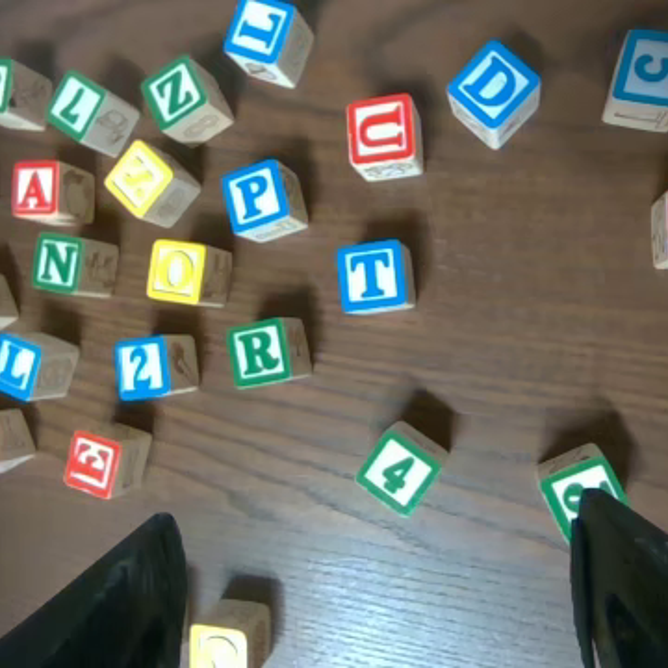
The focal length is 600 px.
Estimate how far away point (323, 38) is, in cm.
31.4
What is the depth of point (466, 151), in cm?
29.5
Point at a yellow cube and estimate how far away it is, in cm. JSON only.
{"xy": [151, 184], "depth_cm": 30.4}
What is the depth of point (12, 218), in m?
0.36
